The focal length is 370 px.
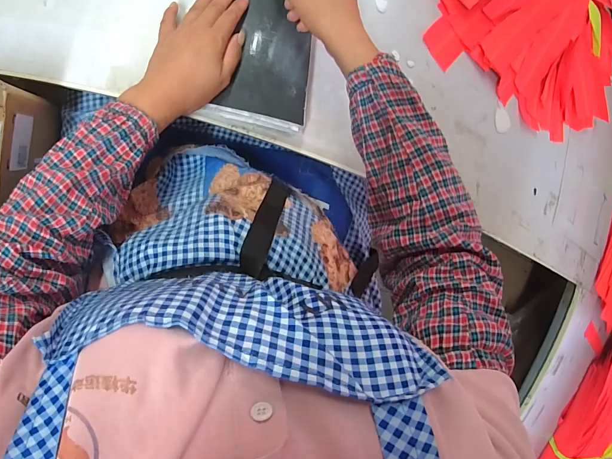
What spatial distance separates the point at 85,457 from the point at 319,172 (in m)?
0.445

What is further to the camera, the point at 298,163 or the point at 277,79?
the point at 298,163

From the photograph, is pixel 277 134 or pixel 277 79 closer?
pixel 277 79

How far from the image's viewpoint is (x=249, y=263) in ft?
1.022

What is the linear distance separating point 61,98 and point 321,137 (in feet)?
1.148

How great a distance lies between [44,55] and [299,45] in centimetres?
30.0

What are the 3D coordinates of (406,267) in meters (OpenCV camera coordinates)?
(0.093, 0.033, 0.328)

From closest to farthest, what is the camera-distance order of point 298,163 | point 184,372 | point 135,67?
1. point 184,372
2. point 135,67
3. point 298,163

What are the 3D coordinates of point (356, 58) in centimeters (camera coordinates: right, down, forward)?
(5.3, -15.5, 31.1)

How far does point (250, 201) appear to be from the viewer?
39.1 cm

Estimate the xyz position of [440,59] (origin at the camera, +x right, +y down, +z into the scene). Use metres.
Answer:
(0.213, -0.248, 0.482)

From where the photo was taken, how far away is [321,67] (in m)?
0.428

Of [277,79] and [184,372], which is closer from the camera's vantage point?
[184,372]

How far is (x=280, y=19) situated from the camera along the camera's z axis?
1.201ft

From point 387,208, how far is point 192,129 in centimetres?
32.2

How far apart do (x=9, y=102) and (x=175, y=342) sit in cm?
28.8

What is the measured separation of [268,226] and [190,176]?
0.156 meters

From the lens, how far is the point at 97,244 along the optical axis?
0.309 m

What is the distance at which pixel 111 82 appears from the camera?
0.351 m

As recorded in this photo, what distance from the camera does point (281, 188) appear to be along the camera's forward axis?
16.49 inches

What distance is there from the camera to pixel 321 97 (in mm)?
436

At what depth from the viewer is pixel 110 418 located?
0.127m

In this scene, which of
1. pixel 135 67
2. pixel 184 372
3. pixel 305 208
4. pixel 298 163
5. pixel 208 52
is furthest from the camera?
pixel 298 163
